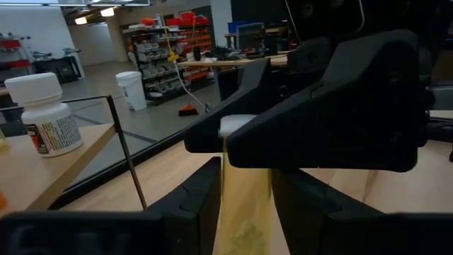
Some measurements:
Is it false or true that the white cap at <32, 88> lies on the side of the yellow vial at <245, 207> opposite the right? Answer: true
To swap the white cap at <32, 88> and the yellow vial, which way should someone at the camera slide the white cap at <32, 88>, left or right? Answer: right
Which of the white cap at <32, 88> or the yellow vial would a ball rolled straight from the camera at constant speed hit first, if aimed at each in turn? Answer: the yellow vial
Would the camera flash's light be stronger by the time it reached the yellow vial than at the white cap at <32, 88>? Answer: yes
